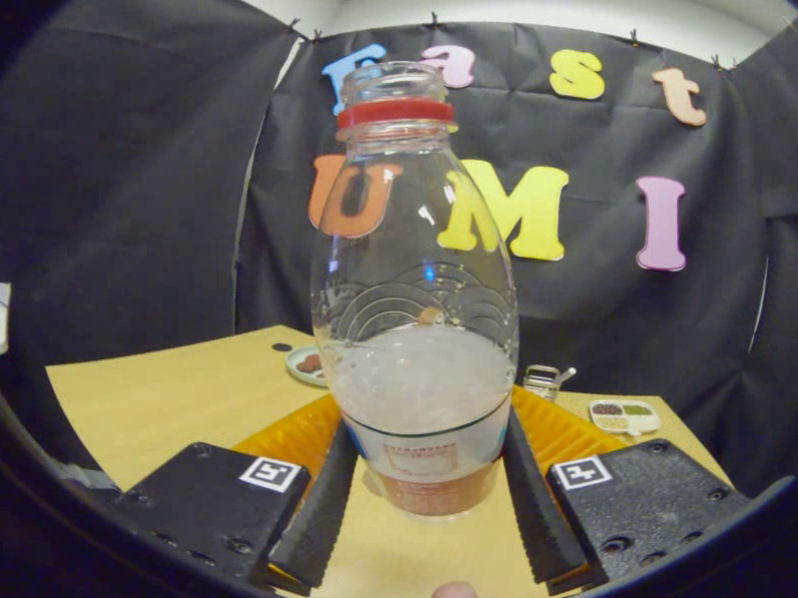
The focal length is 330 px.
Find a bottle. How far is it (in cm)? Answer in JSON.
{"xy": [411, 286], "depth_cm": 8.2}
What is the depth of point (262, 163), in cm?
113.1
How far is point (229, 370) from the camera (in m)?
0.55
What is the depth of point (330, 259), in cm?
8.8
